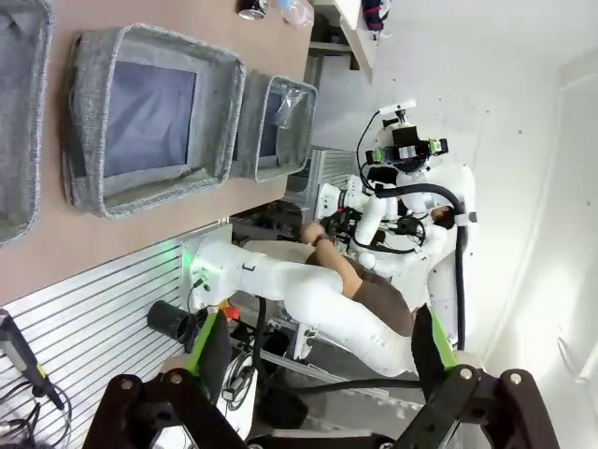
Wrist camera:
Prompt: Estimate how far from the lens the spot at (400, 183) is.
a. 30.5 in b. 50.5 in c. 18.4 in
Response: a.

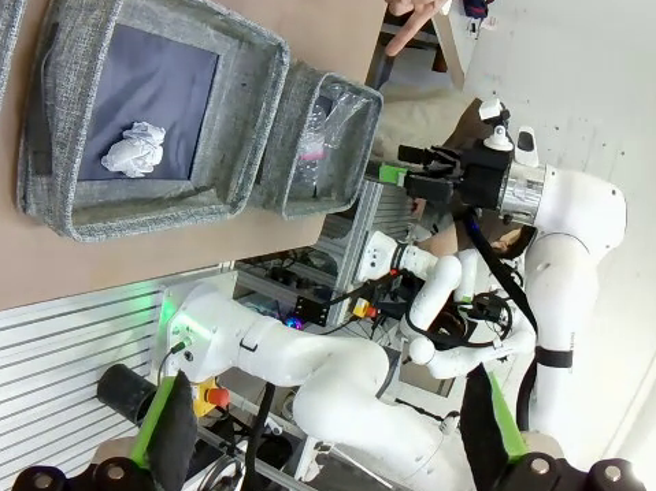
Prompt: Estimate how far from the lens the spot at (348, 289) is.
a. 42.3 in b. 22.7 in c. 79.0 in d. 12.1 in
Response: c.

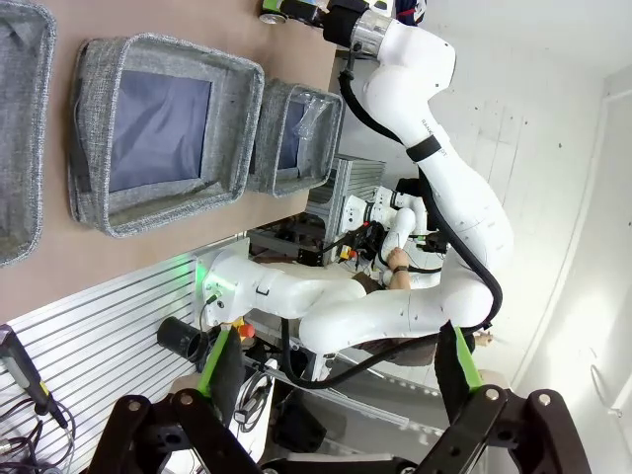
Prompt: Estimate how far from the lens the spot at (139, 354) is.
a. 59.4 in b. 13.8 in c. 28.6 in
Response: c.

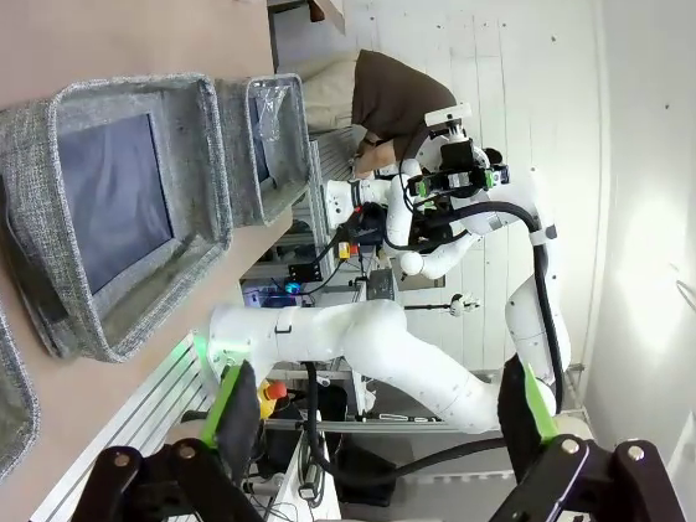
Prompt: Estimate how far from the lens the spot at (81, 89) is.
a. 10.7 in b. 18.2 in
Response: a.

